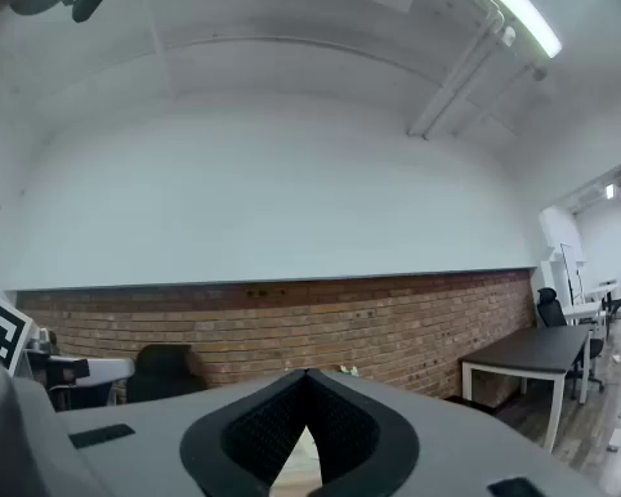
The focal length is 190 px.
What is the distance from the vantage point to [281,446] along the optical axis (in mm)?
67

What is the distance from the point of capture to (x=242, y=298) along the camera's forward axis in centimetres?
104.4

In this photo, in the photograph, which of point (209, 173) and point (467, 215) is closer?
point (209, 173)

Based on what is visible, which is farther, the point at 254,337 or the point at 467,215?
the point at 467,215

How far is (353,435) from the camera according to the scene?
5.6cm

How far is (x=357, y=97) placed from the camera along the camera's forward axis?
1.670 m

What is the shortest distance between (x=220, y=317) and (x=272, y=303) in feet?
0.988

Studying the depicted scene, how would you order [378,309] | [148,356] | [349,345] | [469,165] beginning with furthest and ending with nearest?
[469,165], [378,309], [349,345], [148,356]

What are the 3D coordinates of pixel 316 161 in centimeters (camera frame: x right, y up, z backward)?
(3.8, 59.5, -129.9)

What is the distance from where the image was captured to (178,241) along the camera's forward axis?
0.944 meters

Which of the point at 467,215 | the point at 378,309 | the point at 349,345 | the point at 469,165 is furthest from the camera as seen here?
the point at 469,165

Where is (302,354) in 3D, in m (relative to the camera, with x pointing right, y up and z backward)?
(-0.048, -0.592, -0.990)

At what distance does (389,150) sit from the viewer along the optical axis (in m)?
1.508

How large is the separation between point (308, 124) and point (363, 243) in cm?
104.3

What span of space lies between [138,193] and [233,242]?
0.742m

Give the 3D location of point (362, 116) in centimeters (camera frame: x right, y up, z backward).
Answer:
(46.3, 120.9, -160.9)

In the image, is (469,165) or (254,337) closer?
(254,337)

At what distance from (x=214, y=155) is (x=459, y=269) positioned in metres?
1.889

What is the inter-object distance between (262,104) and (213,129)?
1.523 ft

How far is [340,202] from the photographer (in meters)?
1.214

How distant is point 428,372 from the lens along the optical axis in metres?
1.066

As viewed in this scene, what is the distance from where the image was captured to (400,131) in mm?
1646

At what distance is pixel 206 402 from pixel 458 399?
171.1cm
